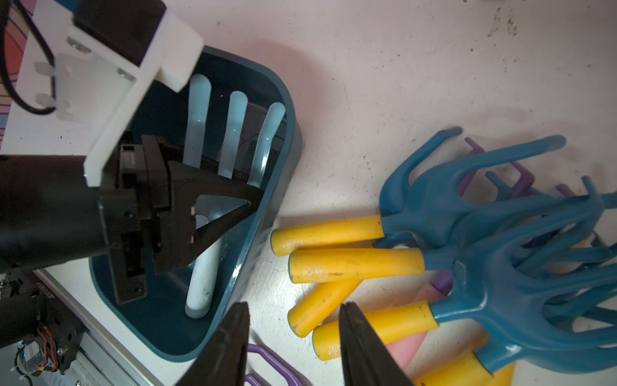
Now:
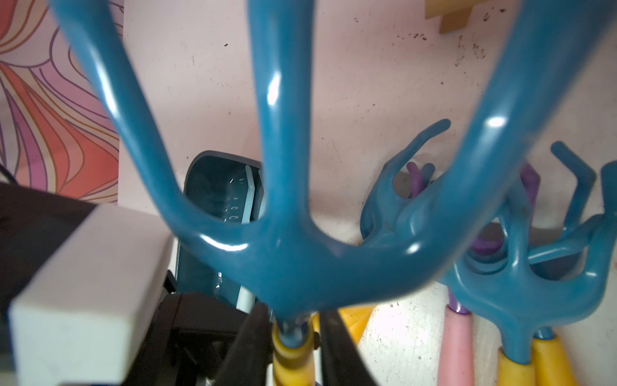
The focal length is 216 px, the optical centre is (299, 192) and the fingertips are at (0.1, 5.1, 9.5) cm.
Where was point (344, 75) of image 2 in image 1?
[372, 14]
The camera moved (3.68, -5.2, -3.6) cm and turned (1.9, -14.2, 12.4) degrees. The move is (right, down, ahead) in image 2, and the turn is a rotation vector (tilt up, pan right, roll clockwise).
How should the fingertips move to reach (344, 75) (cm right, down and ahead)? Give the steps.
In image 1: (372, 14)
Lens distortion: small
Corrected for the turn = (372, 14) rotated by (-1.9, 14.2, -12.4) degrees = (390, -9)
Parallax in y = -9 − 75 = -84 px
Pixels from centre = -9 − 192 = -201 px
Depth = (focal length × move down − pixels from centre × move ahead) / parallax = (216 × (-5.2) − (-201) × (-3.6)) / (-84) = (-1123.2 − 723.6) / (-84) = -1846.8 / (-84) = 22.0 cm
Right of the camera ≈ 4.5 cm
Down from the camera ≈ -11.2 cm
From the fingertips = (right, down, depth) − fingertips = (4.5, -11.2, 22.0) − (0.1, 5.1, 9.5) = (4.4, -16.3, 12.5) cm
Is that point where the fingertips would close? no
